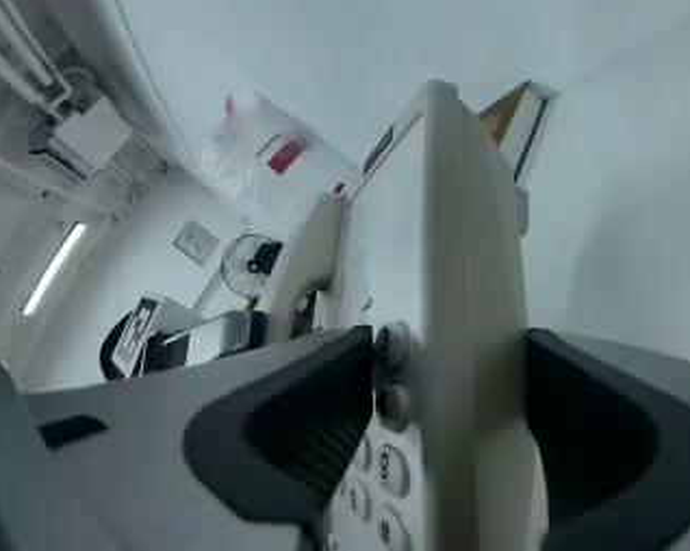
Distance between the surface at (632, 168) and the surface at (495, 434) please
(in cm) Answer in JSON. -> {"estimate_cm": 24.8}
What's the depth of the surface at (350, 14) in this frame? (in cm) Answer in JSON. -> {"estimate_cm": 46.2}
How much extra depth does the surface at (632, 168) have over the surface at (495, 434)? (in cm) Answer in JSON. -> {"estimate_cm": 9.4}
